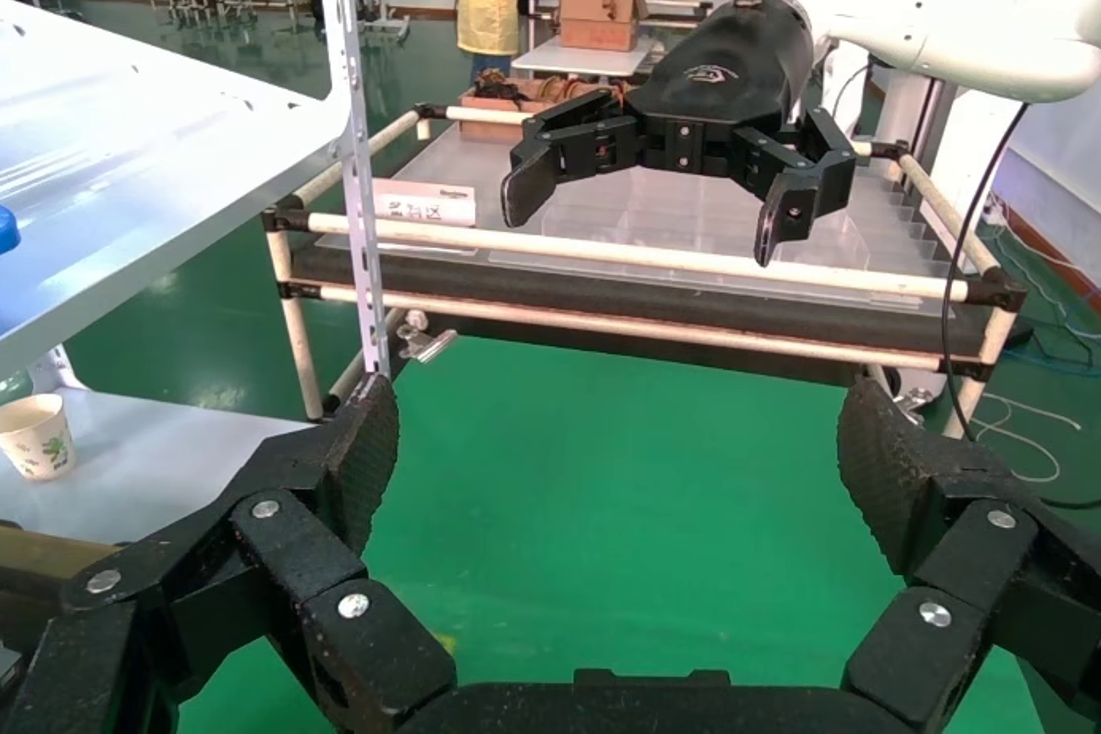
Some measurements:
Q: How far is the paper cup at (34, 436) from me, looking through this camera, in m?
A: Approx. 0.764 m.
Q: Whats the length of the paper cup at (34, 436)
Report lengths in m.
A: Approx. 0.098 m.
